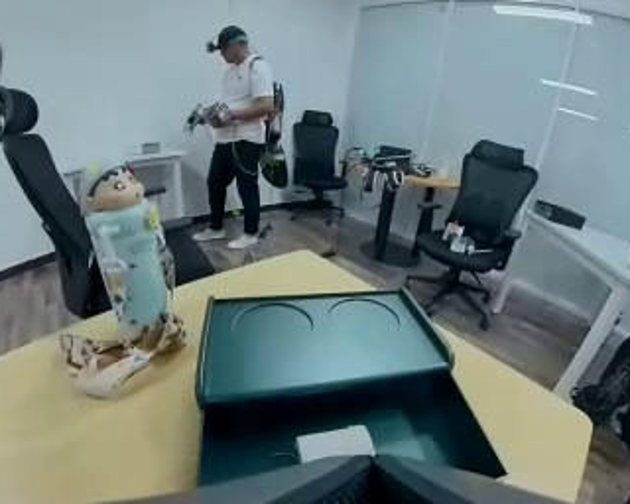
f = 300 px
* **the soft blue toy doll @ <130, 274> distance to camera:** 0.32 meters
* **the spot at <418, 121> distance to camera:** 2.68 meters
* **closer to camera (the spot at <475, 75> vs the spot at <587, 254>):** The spot at <587, 254>
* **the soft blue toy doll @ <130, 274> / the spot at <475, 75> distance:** 2.84 meters
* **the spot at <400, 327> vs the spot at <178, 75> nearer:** The spot at <400, 327>
